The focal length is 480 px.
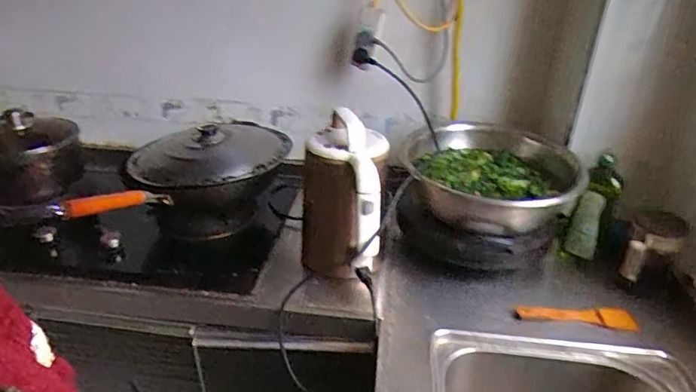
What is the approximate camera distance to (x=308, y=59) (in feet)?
3.850

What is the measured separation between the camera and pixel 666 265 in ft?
2.832

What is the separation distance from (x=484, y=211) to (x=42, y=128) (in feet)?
3.153

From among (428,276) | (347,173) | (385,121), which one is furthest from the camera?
(385,121)

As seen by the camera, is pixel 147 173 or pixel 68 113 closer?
pixel 147 173

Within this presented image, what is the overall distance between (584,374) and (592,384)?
2.0 centimetres

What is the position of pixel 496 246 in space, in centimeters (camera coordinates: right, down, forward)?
(27.0, 9.1, 87.0)

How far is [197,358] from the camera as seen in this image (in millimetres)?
886

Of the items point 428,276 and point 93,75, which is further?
point 93,75

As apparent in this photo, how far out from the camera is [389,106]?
44.11 inches

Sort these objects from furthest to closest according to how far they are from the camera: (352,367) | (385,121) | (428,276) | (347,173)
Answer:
(385,121) → (428,276) → (352,367) → (347,173)

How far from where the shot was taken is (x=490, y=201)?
0.803m

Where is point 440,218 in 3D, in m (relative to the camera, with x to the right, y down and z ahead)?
(0.173, 0.042, 0.897)

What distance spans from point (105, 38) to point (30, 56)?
192 millimetres

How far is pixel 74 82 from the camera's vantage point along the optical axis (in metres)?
1.261

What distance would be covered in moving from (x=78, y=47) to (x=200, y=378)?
3.048ft

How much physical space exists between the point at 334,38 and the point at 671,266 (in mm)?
807

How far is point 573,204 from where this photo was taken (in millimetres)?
989

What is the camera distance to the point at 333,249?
873 millimetres

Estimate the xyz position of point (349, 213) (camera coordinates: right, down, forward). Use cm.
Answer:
(0.3, 3.0, 80.0)

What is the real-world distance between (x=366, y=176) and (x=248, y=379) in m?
0.438

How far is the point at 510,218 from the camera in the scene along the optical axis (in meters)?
0.871
